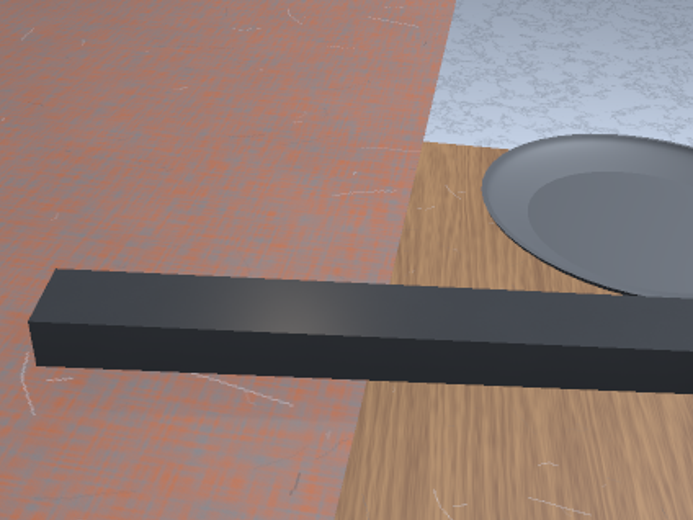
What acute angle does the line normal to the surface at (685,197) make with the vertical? 0°
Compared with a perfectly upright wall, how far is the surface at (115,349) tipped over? 0°
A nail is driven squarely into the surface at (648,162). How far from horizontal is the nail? 69°
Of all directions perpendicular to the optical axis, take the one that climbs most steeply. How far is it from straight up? 32°
